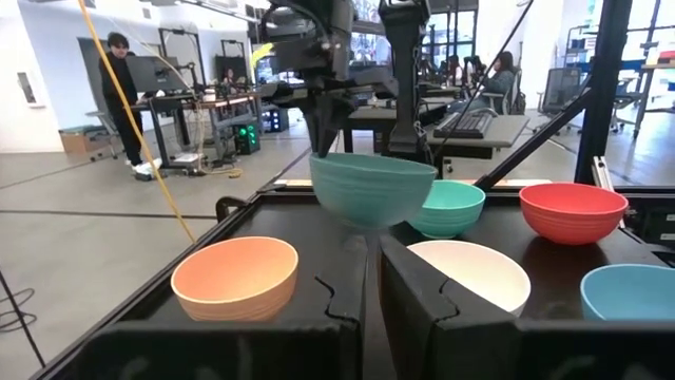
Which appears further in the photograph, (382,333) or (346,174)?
(382,333)

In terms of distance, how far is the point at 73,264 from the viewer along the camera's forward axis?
2408mm

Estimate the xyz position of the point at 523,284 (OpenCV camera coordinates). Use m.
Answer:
(0.189, 0.094, 0.350)

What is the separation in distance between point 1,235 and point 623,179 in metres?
5.29

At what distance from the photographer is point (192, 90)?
4.30 meters

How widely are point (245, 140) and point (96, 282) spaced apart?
133.65 inches

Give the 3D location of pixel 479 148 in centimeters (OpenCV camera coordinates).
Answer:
(44.6, -14.3, 109.0)

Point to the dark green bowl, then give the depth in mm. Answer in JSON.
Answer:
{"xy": [375, 189], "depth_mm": 338}

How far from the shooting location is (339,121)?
0.44m

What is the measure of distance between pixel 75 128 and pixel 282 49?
6489 millimetres

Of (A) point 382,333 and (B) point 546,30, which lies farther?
(B) point 546,30

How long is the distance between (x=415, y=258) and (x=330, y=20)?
393 mm

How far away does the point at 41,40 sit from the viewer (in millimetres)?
4893

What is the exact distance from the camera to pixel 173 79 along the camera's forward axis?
4.27 m

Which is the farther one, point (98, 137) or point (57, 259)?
point (98, 137)

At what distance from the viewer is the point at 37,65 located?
4.90 metres

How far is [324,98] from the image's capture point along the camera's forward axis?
412mm

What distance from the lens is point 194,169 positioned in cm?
437.3
